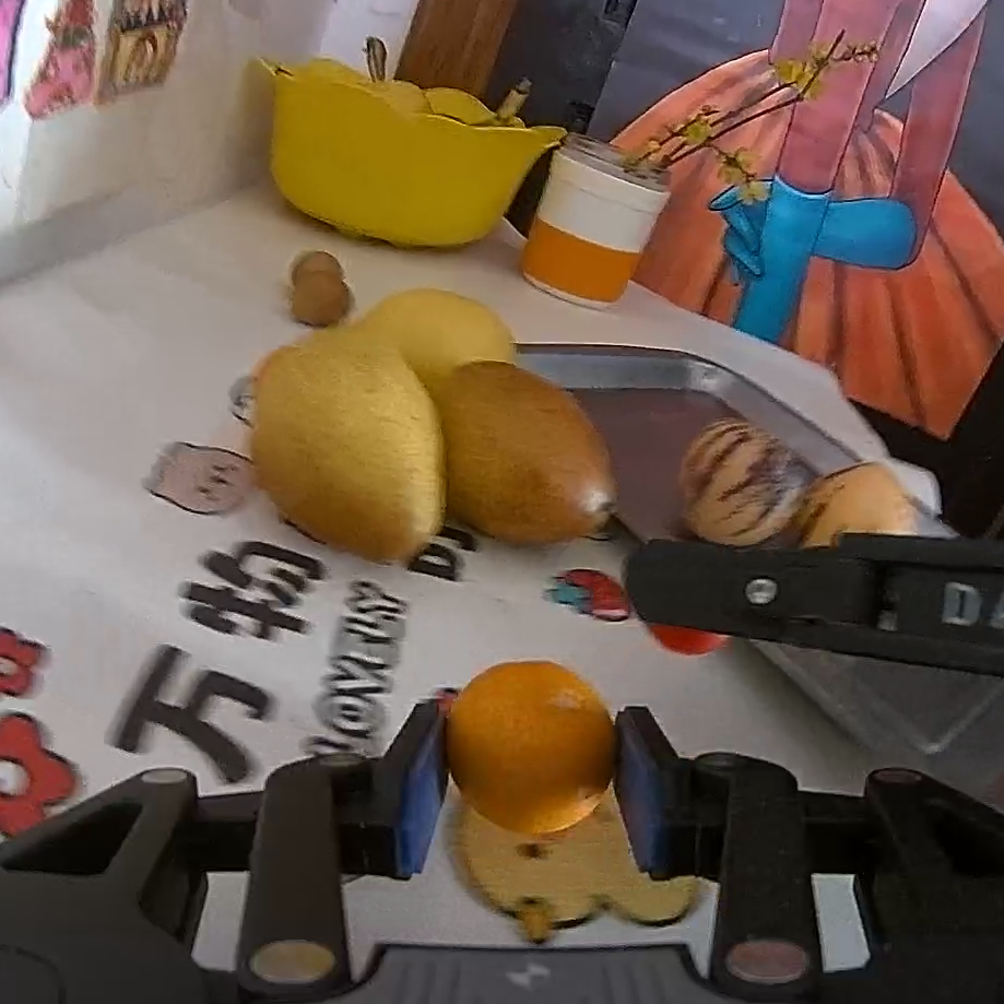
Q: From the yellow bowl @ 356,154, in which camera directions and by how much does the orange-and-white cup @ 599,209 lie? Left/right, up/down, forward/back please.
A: 14.7 centimetres right, 1.5 centimetres down and 5.8 centimetres forward
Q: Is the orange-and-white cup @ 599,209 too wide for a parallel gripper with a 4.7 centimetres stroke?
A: yep
